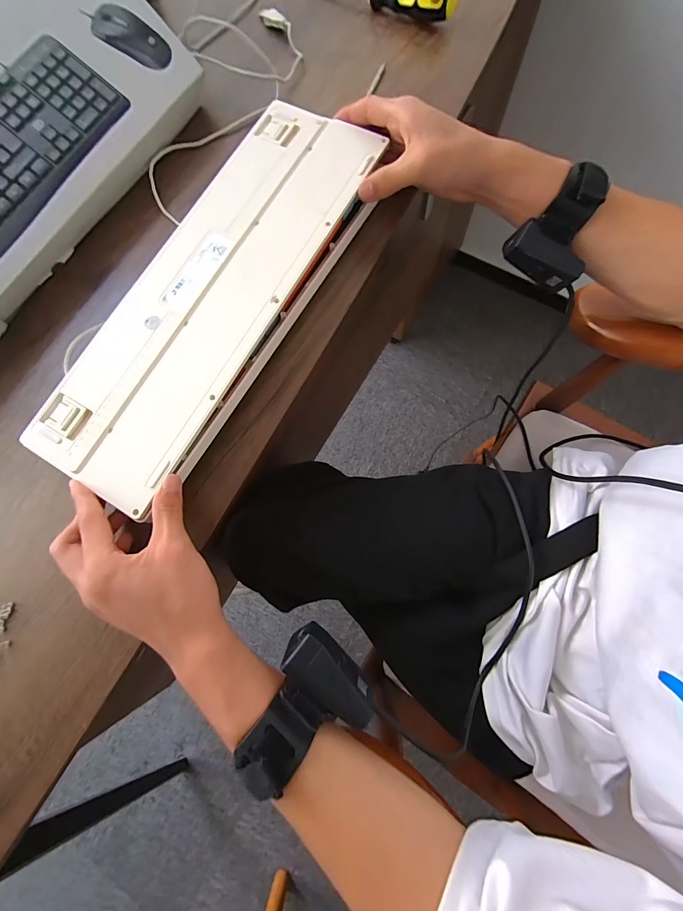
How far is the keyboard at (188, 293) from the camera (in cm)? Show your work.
Edge pixels: (347, 123), (82, 484)
True span ≈ 40.6 cm
Span in pixels = √((347 - 82)² + (484 - 123)²) = 448 px
Focal length ≈ 350 px
Depth = focal length · true span / span in pixels = 350 · 40.6 / 448 = 31.7 cm
